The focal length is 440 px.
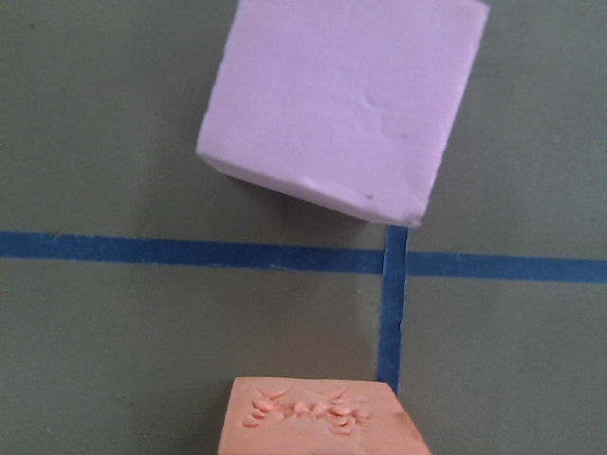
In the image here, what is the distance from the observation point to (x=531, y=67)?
0.178 m

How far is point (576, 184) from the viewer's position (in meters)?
0.182

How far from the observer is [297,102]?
0.113m

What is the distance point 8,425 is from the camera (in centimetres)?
17.0

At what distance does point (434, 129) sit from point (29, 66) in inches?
5.88

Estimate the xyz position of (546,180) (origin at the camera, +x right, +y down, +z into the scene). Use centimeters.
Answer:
(10.0, -2.0, 18.1)

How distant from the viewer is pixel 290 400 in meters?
0.148

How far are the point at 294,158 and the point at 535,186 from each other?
11.8 centimetres

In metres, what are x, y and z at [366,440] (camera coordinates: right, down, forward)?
(0.018, 0.061, 0.126)

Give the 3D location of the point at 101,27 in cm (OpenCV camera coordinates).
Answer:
(-7.6, -7.6, 16.5)

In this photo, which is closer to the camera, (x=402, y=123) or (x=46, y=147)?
(x=402, y=123)

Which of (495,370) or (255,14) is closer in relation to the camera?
(255,14)

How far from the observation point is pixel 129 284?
6.72 inches

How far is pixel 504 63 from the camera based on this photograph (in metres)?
0.177

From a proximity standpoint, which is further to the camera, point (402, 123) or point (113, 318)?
point (113, 318)

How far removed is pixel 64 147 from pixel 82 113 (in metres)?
0.015

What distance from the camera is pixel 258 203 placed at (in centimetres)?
17.3

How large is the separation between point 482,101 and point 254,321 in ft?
0.417

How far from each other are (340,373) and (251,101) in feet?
0.381

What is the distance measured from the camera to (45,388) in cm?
17.0

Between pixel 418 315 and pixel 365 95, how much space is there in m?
0.101
